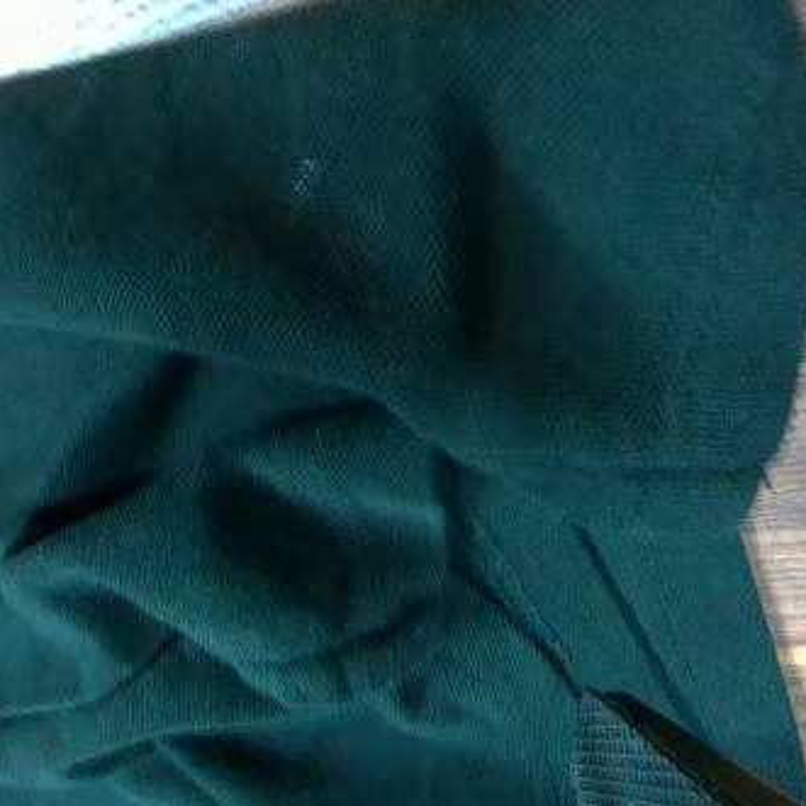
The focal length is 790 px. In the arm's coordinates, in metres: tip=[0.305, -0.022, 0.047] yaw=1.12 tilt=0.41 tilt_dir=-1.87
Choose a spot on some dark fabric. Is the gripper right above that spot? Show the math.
Dark fabric: at (188, 393)
Going straight down, the gripper lands at: (430, 495)
Offset right in the image ≈ -0.052 m
Offset up in the image ≈ 0.008 m
Image right, in the arm's axes = (cos(yaw), sin(yaw)) = (cos(1.12), sin(1.12)) = (0.436, 0.900)
Image up, in the arm's axes = (-sin(yaw), cos(yaw)) = (-0.900, 0.436)
Move = offset right * image right + offset up * image up = -0.052 * (0.436, 0.900) + 0.008 * (-0.900, 0.436) = (-0.030, -0.043) m
Goal = tip + move = (0.305, -0.022) + (-0.030, -0.043) = (0.275, -0.065) m
Distance to move = sqrt((-0.030)^2 + (-0.043)^2) = 0.052 m
Lined up (within 0.02 m)? 0.052 >= 0.02, so no
